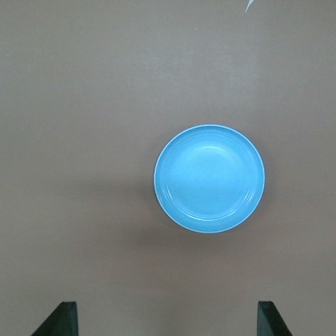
how wide would u say the blue plate @ (209, 178) is
A: 7.8 inches
B: 5.4 inches
Answer:
A
What's the camera's distance to the blue plate @ (209, 178)?
A: 12.1 inches
B: 22.2 inches
Answer:
B
